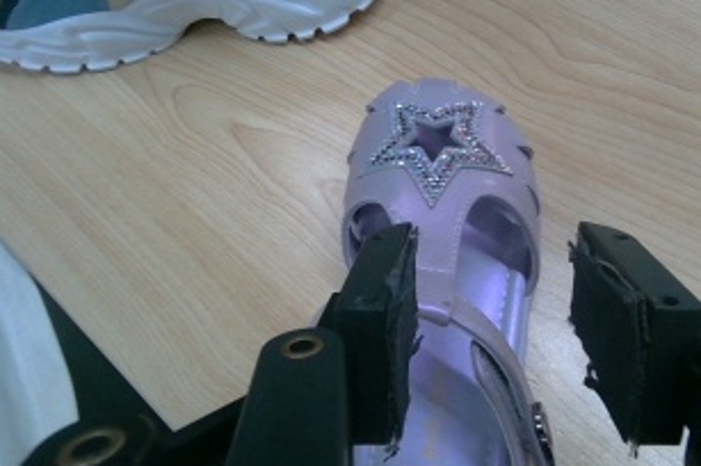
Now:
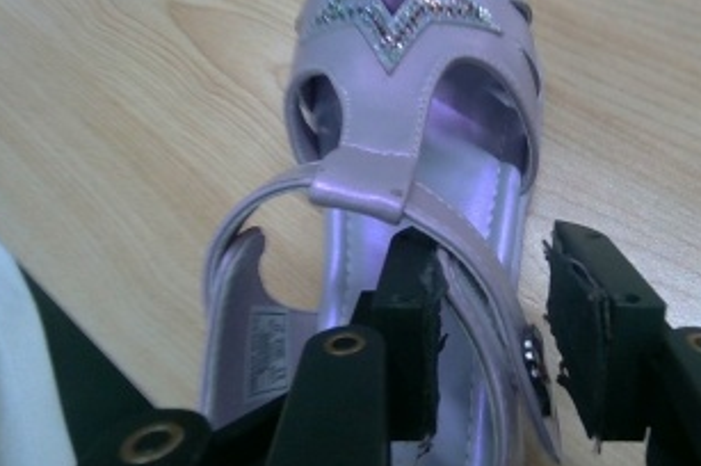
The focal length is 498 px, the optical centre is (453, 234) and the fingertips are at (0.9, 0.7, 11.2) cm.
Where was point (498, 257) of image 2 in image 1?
[509, 345]
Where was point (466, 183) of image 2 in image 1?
[482, 285]
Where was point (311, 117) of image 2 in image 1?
[356, 228]
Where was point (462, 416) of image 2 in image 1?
out of view
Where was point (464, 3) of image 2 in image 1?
[485, 152]
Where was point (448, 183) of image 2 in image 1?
[466, 285]
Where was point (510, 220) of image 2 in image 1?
[517, 317]
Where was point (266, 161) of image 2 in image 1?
[312, 259]
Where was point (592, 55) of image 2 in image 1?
[579, 181]
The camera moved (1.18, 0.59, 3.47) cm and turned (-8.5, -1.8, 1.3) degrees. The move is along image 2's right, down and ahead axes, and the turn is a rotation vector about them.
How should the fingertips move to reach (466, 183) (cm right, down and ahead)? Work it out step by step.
In image 1: (482, 285)
Lens distortion: small
With the camera's turn undone = (482, 285) rotated by (8.5, 1.8, -1.3) degrees = (498, 210)
Disparity in x = 498 - 466 = 32 px
Pixels from centre = 498 - 453 = 45 px
Depth = (focal length × move right - pixels from centre × move ahead) / disparity = (498 × 1.18 - 45 × 3.47) / 32 = (587.64 - 156.15) / 32 = 431.49 / 32 = 13.5 cm
Right of the camera = (x - centre x) × depth / focal length = (466 - 453) × 13.5 / 498 = 0.4 cm
Down from the camera = (y - centre y) × depth / focal length = (183 - 234) × 13.5 / 498 = -1.4 cm
From the fingertips = (right, down, depth) - fingertips = (0.4, -1.4, 13.5) - (0.9, 0.7, 11.2) = (-0.5, -2.1, 2.3) cm
Between the fingers? no
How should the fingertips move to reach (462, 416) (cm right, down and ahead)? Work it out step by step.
In image 1: out of view, so can't triangulate
Estimated depth ≈ 11.9 cm
Right of the camera = (x - centre x) × depth / focal length = (462 - 453) × 11.9 / 498 = 0.2 cm
Down from the camera = (y - centre y) × depth / focal length = (416 - 234) × 11.9 / 498 = 4.3 cm
From the fingertips = (right, down, depth) - fingertips = (0.2, 4.3, 11.9) - (0.9, 0.7, 11.2) = (-0.7, 3.6, 0.7) cm
Between the fingers? no
